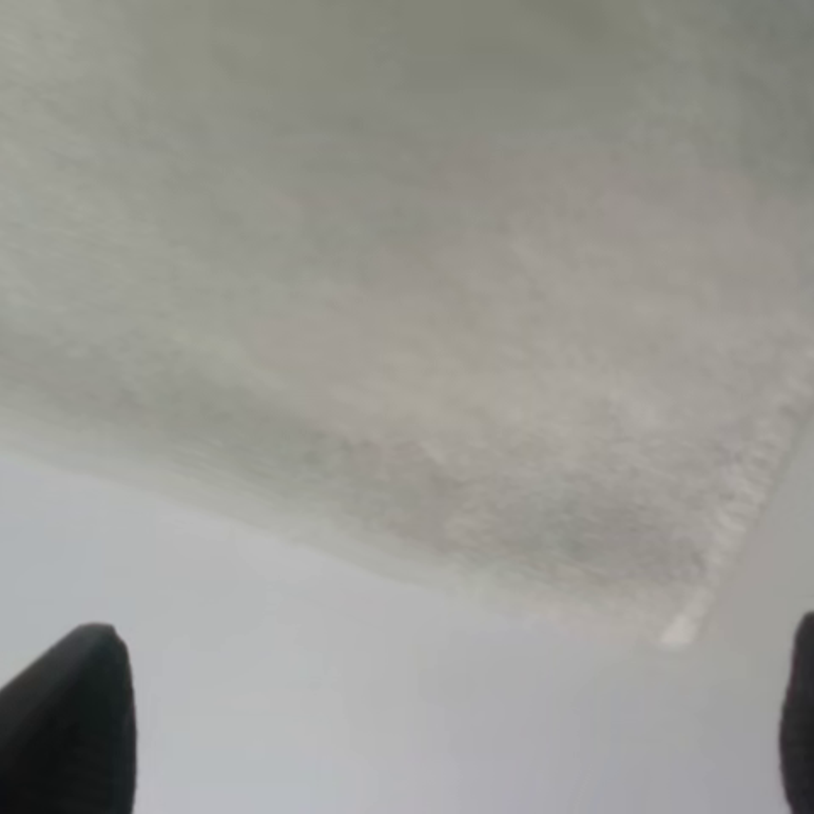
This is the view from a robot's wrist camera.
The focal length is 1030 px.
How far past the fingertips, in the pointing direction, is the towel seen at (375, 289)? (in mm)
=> 74
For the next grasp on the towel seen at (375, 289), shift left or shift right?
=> left
